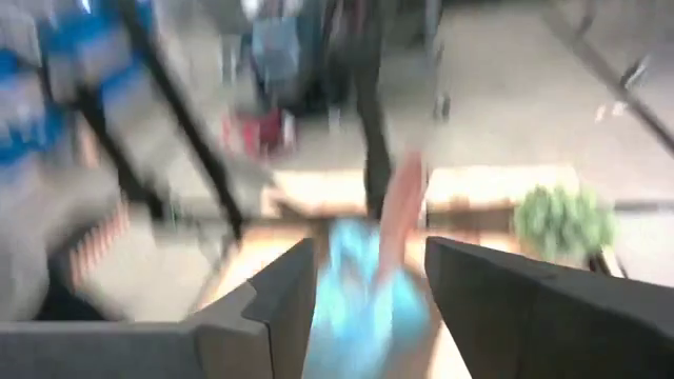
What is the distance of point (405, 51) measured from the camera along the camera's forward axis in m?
2.531

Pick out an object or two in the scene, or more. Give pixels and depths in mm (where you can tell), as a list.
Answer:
- bag (362,284)
- plant (565,223): 537 mm

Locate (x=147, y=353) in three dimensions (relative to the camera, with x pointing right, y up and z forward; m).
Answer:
(-0.021, -0.018, 0.037)

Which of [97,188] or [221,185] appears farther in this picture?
[97,188]

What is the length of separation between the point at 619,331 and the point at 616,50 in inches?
141.89

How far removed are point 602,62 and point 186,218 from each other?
3.151 m

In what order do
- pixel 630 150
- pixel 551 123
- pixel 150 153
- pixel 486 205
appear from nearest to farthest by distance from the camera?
pixel 486 205 → pixel 630 150 → pixel 551 123 → pixel 150 153

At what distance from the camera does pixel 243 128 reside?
2.488 m

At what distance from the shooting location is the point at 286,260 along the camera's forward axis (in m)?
0.087

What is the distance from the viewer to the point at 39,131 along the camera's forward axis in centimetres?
296.8

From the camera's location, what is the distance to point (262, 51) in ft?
7.810

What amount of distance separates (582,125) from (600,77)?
682 millimetres

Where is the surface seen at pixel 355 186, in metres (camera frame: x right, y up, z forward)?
(0.045, 0.012, 0.896)

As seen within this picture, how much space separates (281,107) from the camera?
2812 millimetres

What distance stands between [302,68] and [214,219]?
199.9 cm

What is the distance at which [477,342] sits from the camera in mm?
73

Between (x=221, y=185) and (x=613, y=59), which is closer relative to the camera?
(x=221, y=185)

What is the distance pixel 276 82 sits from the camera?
2.685 metres
